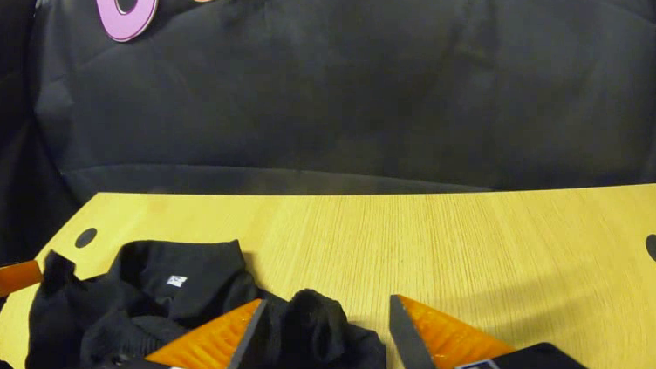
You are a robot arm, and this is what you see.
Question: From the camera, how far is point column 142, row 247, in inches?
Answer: 10.4 inches

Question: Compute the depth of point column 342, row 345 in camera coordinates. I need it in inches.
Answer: 6.1 inches

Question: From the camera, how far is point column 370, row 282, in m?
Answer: 0.217 metres

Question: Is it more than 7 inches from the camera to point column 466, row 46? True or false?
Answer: True

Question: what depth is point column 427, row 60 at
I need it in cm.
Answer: 35.0 centimetres

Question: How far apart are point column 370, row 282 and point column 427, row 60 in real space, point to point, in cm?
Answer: 33.0 centimetres

